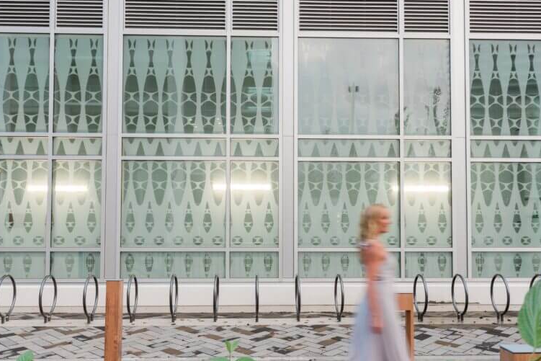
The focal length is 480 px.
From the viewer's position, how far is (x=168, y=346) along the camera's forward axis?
674 centimetres

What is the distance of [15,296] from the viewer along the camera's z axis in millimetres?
8300

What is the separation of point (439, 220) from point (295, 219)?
117 inches

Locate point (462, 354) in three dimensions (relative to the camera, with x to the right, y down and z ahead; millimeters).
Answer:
(2489, 2264, 6087)

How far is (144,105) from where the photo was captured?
397 inches

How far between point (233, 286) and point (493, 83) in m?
6.88

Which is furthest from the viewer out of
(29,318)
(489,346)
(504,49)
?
(504,49)

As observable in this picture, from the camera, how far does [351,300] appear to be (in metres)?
9.46

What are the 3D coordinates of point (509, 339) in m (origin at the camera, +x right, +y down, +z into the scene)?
(3.49, 2.32, 6.84)

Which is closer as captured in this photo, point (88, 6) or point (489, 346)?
point (489, 346)

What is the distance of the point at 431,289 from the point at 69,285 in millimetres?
7184

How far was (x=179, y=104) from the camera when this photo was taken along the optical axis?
1010 cm

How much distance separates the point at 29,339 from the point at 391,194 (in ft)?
23.1

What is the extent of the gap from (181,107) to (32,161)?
319 centimetres

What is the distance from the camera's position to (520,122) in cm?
1008

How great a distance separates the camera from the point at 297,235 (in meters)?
9.76

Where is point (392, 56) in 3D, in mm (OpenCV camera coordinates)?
(2568, -2603, 10213)

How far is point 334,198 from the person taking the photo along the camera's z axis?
32.6 feet

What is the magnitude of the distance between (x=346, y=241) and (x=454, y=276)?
222 cm

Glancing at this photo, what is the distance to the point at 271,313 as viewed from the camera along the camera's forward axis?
9.30 meters

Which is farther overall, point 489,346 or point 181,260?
point 181,260

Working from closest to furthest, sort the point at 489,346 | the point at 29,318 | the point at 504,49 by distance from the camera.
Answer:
the point at 489,346 → the point at 29,318 → the point at 504,49

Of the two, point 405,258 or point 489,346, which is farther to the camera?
point 405,258
